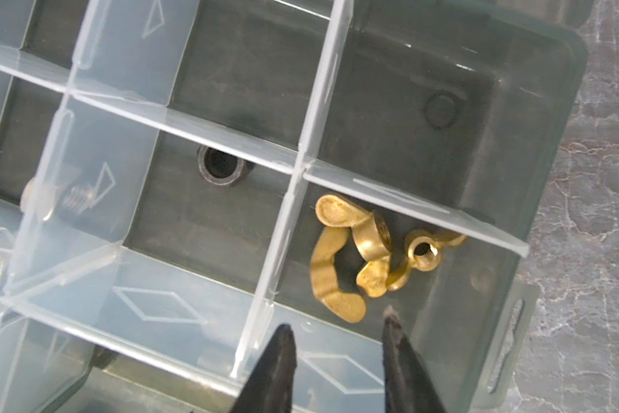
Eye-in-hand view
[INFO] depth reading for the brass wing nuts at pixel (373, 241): 14.1 cm
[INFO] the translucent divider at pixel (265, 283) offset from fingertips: Left: 2.4 cm, then up: 1.3 cm, then forward: 1.1 cm
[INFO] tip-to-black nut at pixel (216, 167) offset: Left: 5.6 cm, then up: 1.7 cm, then forward: 7.2 cm
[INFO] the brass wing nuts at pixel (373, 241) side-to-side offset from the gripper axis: Right: 1.4 cm
